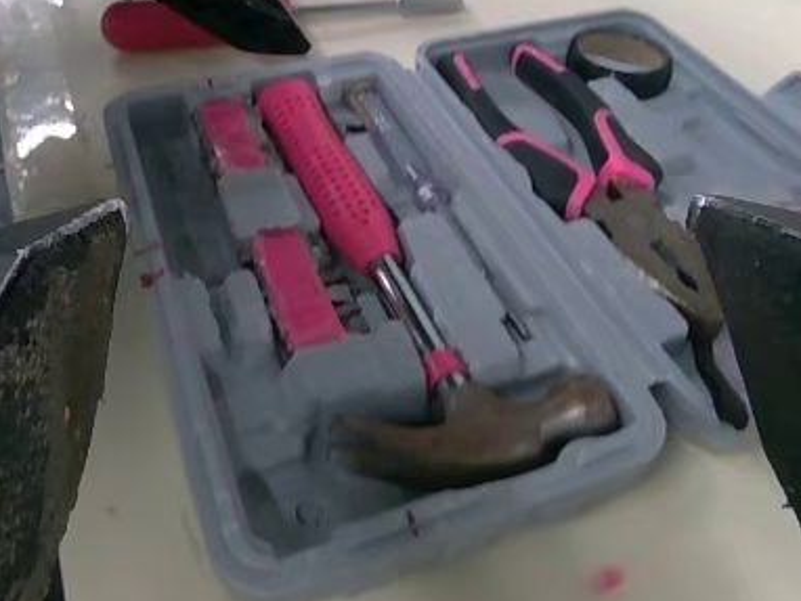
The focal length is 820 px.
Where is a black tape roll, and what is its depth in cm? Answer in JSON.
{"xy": [604, 51], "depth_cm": 34.9}
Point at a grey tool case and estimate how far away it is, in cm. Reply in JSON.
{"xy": [300, 530], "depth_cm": 20.0}
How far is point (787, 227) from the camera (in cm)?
8.3
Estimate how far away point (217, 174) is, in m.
0.287
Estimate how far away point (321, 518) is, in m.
0.205
